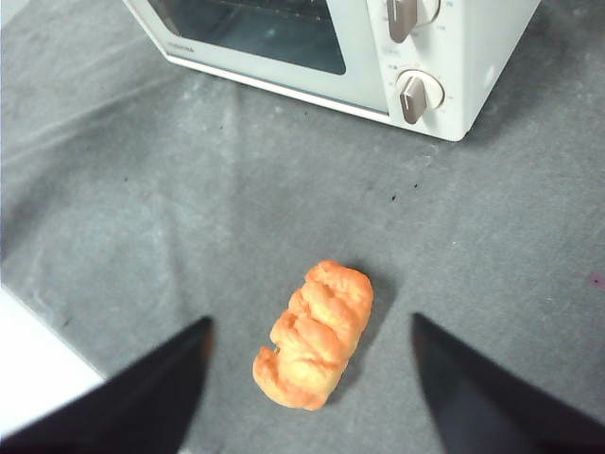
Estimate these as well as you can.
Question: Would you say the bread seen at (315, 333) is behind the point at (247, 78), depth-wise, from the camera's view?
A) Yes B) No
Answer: B

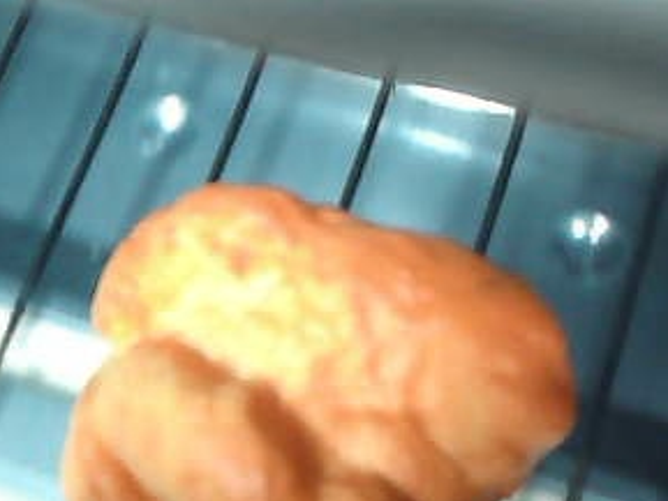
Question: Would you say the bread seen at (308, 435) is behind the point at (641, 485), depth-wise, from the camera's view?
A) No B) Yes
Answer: A

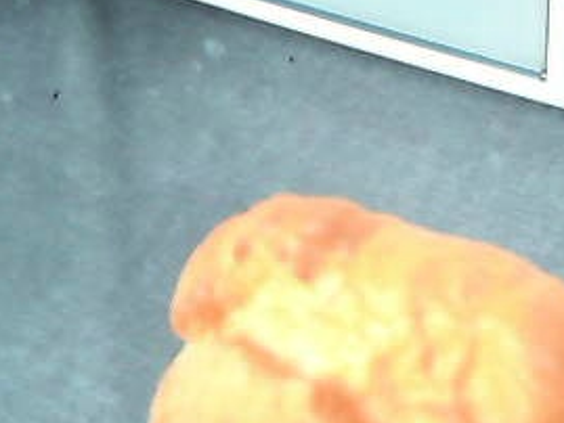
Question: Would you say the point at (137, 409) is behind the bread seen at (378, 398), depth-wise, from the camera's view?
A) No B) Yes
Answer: B

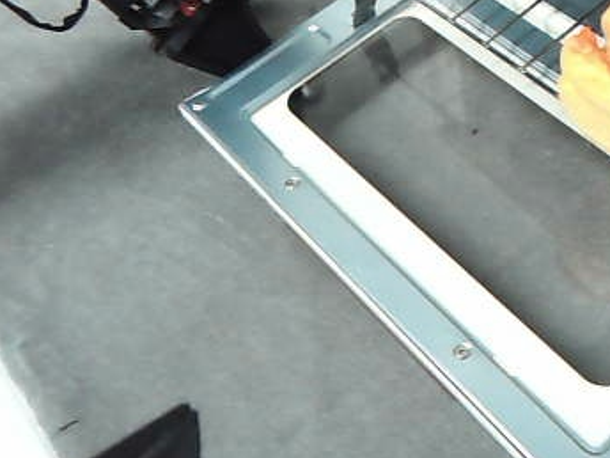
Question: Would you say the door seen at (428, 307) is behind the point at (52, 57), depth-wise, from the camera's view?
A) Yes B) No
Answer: B

